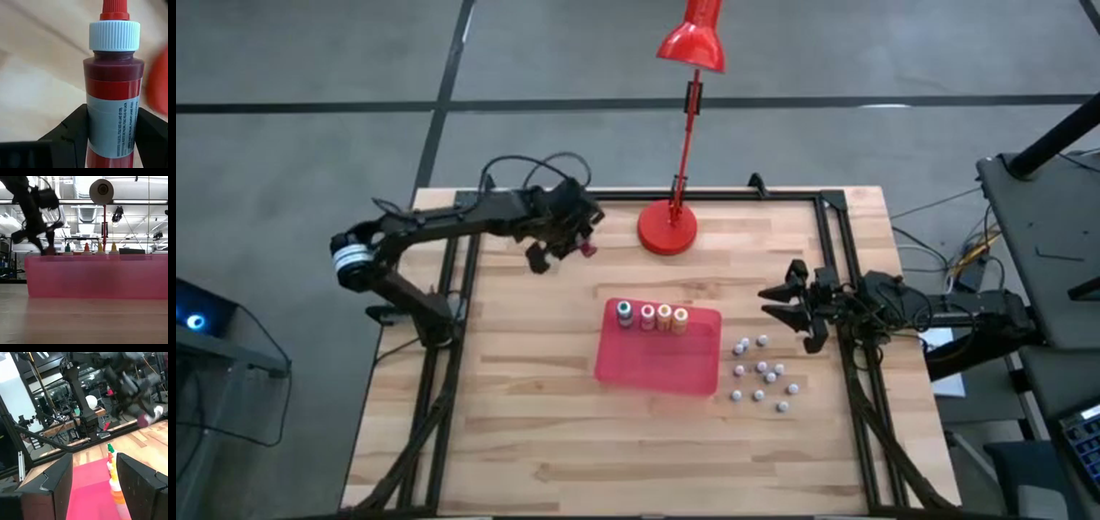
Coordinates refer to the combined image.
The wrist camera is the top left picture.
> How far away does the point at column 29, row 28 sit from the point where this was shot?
~0.175 m.
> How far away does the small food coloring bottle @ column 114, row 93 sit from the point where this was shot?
~0.074 m.
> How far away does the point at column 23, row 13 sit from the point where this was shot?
~0.170 m.
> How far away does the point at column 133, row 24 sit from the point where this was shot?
~0.071 m.
